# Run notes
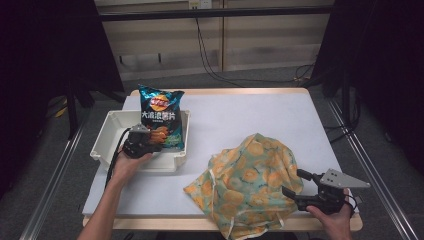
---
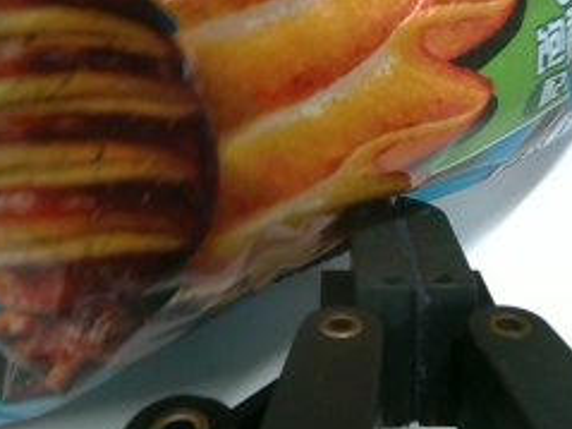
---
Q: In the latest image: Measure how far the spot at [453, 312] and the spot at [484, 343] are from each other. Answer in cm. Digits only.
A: 1.1
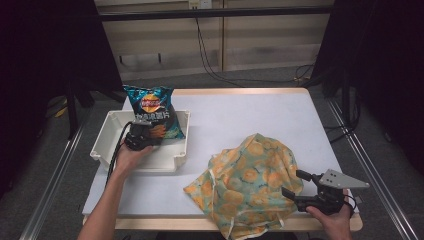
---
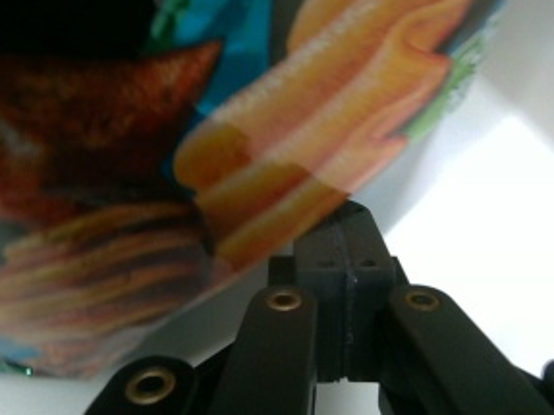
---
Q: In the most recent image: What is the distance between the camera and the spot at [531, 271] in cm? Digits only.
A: 13.0
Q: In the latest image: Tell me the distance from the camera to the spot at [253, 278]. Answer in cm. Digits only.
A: 10.9
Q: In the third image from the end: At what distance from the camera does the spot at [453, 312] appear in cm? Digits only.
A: 7.6
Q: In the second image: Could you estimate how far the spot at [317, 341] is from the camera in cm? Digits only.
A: 6.8
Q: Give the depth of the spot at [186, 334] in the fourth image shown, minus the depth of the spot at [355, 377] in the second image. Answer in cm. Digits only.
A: 3.7
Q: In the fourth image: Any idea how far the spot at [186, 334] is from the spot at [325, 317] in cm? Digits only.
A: 3.7
